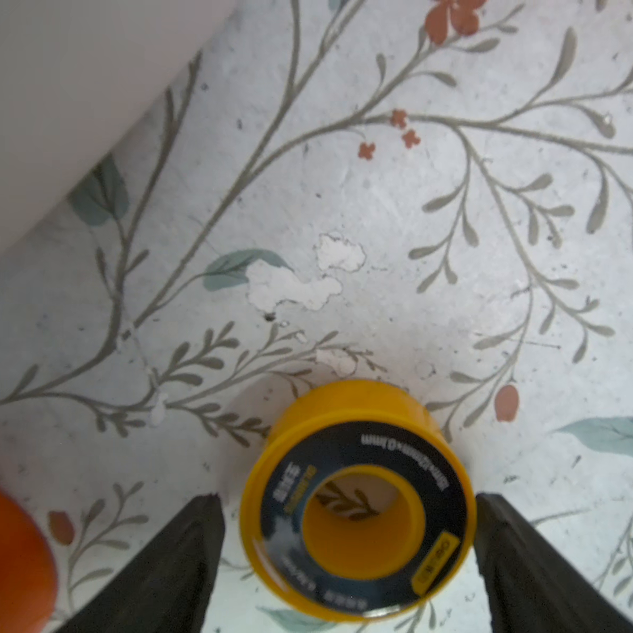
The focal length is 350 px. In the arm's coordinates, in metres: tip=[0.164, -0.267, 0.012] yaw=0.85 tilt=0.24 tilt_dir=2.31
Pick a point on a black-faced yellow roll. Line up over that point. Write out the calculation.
Black-faced yellow roll: at (359, 504)
Spot straight below the gripper: (356, 496)
Gap right in the picture ≈ 0.001 m
Gap up in the picture ≈ -0.003 m
Picture right, in the arm's axes = (cos(yaw), sin(yaw)) = (cos(0.85), sin(0.85)) = (0.660, 0.751)
Picture up, in the arm's axes = (-sin(yaw), cos(yaw)) = (-0.751, 0.660)
Move = gap right × picture right + gap up × picture up = 0.001 × (0.660, 0.751) + (-0.003) × (-0.751, 0.660) = (0.003, -0.001) m
Target = tip + move = (0.164, -0.267) + (0.003, -0.001) = (0.167, -0.268) m
Length of the move = √(0.003² + (-0.001)²) = 0.003 m
Lined up before the move (within 0.02 m)? 0.003 < 0.02, so yes
